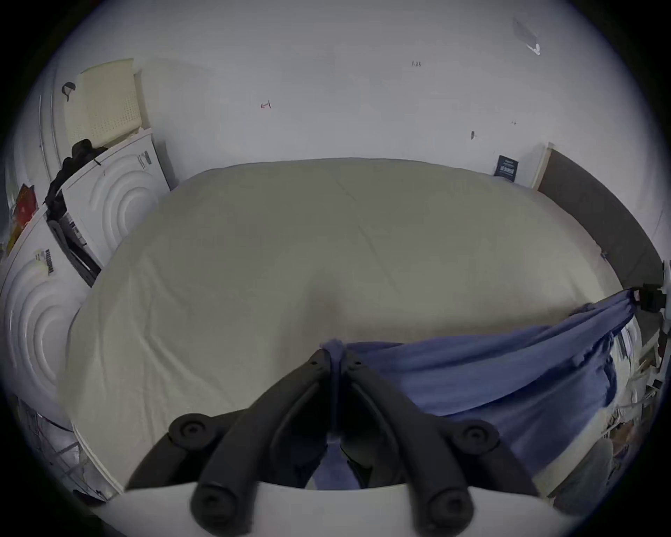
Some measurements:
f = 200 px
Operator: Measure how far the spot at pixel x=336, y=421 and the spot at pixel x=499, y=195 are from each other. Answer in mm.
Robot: Approximately 899 mm.
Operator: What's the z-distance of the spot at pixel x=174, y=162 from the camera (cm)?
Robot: Approximately 75.6 cm.
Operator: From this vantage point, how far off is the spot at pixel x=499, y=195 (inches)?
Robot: Approximately 22.7 in.
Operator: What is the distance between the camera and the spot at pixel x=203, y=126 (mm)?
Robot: Approximately 651 mm.
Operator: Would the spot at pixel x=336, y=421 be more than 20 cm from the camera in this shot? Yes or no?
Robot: No.
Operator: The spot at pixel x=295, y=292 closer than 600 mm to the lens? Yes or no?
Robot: Yes.
